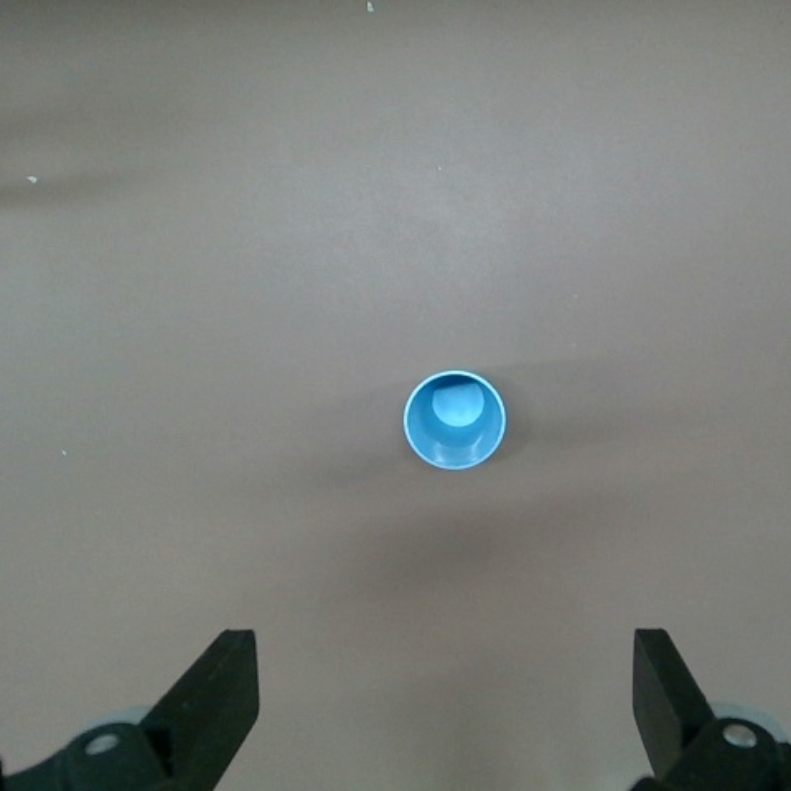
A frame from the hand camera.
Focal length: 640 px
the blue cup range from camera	58 cm
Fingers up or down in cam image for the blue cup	Up
